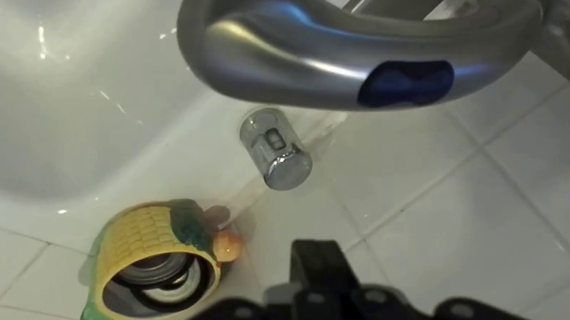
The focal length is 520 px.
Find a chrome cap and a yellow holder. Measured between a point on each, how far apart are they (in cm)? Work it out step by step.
Chrome cap: pixel (275, 148), depth ≈ 41.3 cm
Yellow holder: pixel (138, 237), depth ≈ 44.9 cm
Difference in the image plane ≈ 13.5 cm
Depth difference = 44.9 - 41.3 = 3.6 cm
Distance = √(difference in the image plane² + depth difference²) = √(13.5² + 3.6²) = 14.0 cm
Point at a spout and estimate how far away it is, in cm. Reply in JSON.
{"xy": [294, 52], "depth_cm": 17.7}
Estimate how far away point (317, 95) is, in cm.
18.6
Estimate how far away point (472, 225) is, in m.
0.37
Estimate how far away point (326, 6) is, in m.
0.18
